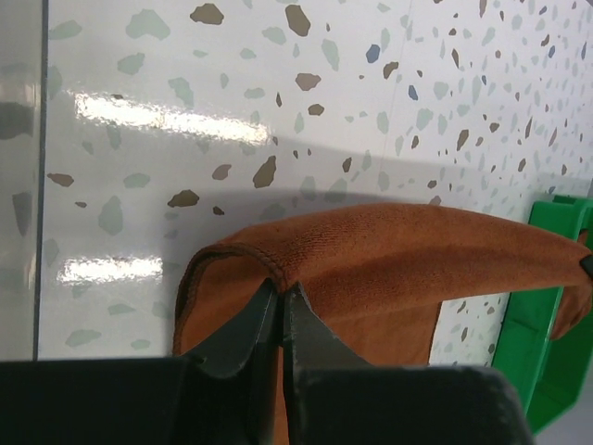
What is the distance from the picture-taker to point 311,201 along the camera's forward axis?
0.913 feet

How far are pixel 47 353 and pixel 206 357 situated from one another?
0.18m

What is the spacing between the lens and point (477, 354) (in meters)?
0.51

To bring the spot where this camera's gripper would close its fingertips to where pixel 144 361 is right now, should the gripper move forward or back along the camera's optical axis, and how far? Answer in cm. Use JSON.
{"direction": "back", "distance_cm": 11.5}

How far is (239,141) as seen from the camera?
234 millimetres

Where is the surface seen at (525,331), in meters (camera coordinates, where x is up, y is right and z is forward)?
(-0.148, 0.312, 0.499)

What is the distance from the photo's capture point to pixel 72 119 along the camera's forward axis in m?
0.18

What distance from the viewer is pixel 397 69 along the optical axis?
0.29 m

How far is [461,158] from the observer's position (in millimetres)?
375

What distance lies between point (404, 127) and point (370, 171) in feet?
0.17

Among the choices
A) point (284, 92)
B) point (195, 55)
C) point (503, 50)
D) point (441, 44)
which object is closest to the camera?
point (195, 55)

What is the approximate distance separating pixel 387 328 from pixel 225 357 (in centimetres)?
31.6

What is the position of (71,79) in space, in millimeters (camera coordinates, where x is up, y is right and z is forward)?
(72, -114, 177)

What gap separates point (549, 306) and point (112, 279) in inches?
20.20

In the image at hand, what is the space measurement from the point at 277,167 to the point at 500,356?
477mm

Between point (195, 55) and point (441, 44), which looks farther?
point (441, 44)

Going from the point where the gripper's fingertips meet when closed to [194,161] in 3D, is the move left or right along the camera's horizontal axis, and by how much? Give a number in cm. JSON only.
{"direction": "left", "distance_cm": 5.8}

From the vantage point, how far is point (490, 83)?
37.3 cm

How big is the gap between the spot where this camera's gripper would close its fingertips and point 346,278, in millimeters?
58

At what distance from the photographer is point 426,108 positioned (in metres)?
0.33

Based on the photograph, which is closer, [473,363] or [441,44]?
[441,44]

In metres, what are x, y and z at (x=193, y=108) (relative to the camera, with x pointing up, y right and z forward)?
(0.069, -0.065, 0.212)

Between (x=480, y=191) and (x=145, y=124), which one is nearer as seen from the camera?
(x=145, y=124)

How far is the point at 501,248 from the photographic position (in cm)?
26.2

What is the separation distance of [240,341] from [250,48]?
0.645ft

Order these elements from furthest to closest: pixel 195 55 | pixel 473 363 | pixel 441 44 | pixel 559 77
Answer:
pixel 473 363, pixel 559 77, pixel 441 44, pixel 195 55

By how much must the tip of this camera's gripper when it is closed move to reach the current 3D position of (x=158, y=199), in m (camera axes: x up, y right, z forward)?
(0.040, -0.077, 0.066)
